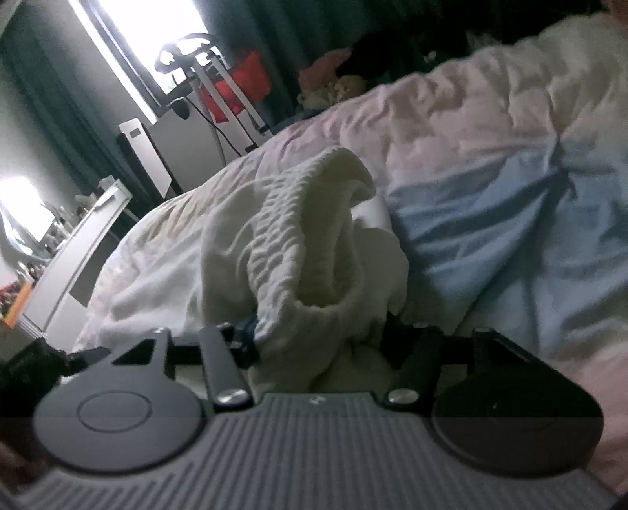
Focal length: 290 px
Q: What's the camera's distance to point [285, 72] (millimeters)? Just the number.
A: 1155
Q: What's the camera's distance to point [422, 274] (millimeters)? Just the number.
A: 194
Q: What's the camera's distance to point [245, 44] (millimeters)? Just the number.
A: 1046
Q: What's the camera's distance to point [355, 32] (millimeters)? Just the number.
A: 1058
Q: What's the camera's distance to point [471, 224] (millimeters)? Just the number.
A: 206
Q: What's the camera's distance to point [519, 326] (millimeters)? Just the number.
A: 136
